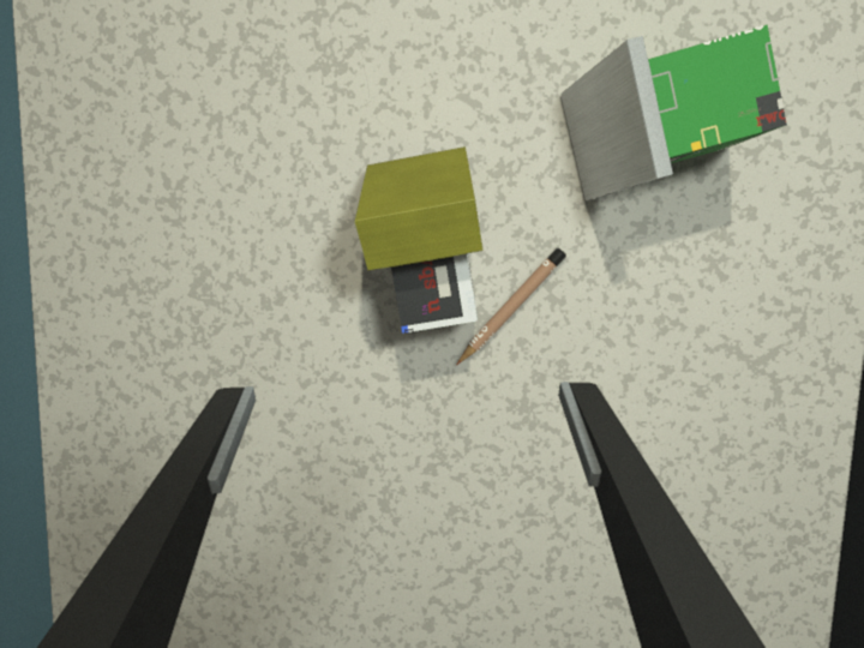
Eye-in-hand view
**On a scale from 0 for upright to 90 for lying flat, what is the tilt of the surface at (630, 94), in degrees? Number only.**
15

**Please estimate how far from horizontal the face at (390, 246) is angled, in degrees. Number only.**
27

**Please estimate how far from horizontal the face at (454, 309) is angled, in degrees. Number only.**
0

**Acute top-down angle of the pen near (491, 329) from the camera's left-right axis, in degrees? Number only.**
48

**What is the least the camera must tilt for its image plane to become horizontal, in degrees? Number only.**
9

